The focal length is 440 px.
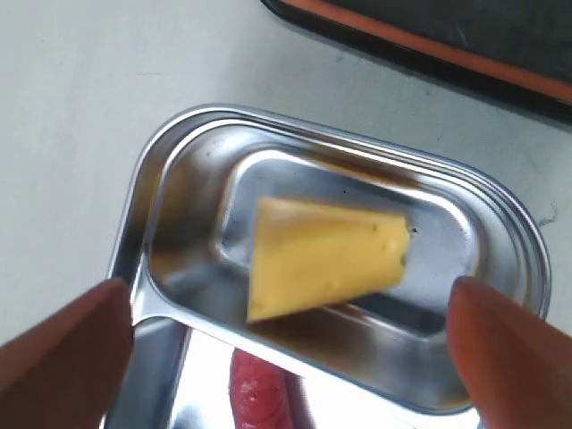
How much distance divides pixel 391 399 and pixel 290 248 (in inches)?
2.59

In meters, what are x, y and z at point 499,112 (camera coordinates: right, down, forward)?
(0.091, -0.035, 0.188)

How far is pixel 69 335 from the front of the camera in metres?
0.089

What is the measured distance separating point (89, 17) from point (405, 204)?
0.203 metres

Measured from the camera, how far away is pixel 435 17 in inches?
7.44

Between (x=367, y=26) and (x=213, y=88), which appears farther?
(x=213, y=88)

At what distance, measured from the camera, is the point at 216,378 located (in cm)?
23.3

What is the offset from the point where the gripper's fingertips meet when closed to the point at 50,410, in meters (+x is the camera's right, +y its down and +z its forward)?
(-0.045, 0.008, -0.037)

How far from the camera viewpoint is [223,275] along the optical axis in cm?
21.9

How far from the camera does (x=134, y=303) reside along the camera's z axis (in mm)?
188

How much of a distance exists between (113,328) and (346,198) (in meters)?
0.127

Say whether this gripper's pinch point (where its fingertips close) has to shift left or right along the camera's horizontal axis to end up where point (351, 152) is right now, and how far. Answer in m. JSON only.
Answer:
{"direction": "right", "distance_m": 0.022}

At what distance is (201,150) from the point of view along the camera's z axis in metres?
0.189

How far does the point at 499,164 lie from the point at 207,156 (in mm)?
126

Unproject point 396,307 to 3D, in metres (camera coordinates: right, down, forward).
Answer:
(0.051, 0.052, 0.204)

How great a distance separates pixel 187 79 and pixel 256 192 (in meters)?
0.072

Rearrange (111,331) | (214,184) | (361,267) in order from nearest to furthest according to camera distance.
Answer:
(111,331)
(361,267)
(214,184)

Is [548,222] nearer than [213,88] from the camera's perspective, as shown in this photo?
Yes

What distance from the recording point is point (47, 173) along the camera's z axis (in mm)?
266

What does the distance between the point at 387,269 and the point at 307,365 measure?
0.166 ft

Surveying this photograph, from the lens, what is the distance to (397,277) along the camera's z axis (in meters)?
0.189

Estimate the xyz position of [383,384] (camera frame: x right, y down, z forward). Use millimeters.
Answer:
(37, 71, 165)

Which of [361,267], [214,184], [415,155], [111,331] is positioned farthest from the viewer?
[214,184]

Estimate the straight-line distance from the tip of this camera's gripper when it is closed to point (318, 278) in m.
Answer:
0.061

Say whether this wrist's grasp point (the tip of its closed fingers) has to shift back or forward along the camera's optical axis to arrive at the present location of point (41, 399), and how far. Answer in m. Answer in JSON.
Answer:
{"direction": "back", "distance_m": 0.041}

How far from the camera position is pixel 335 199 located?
0.210 m

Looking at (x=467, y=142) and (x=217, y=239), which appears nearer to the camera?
(x=467, y=142)
